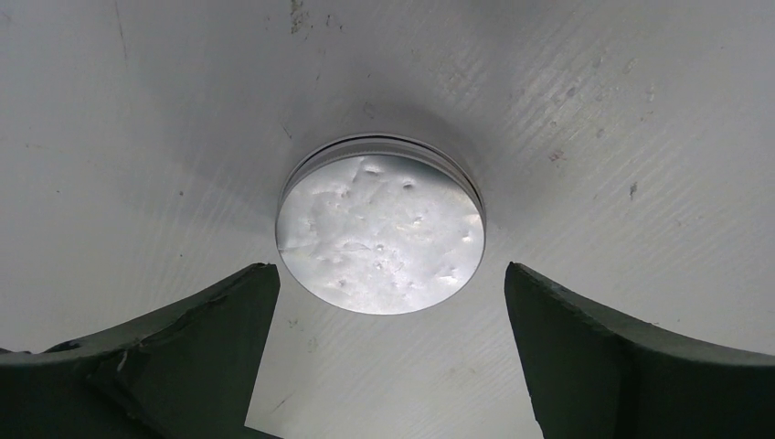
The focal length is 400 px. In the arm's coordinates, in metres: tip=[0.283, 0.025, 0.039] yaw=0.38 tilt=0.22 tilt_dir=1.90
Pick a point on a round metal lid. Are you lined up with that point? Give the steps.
Round metal lid: at (380, 230)
Going straight down, the gripper lands at: (389, 249)
Error right in the image: about -0.003 m
Error up in the image: about 0.009 m
Image right, in the arm's axes = (cos(yaw), sin(yaw)) = (cos(0.38), sin(0.38)) = (0.929, 0.371)
Image up, in the arm's axes = (-sin(yaw), cos(yaw)) = (-0.371, 0.929)
Move = error right * image right + error up * image up = -0.003 * (0.929, 0.371) + 0.009 * (-0.371, 0.929) = (-0.006, 0.007) m
New position = tip + move = (0.283, 0.025) + (-0.006, 0.007) = (0.277, 0.032) m
Length of the move = sqrt((-0.006)^2 + 0.007^2) = 0.009 m
Lined up (within 0.02 m)? 0.009 < 0.02, so yes
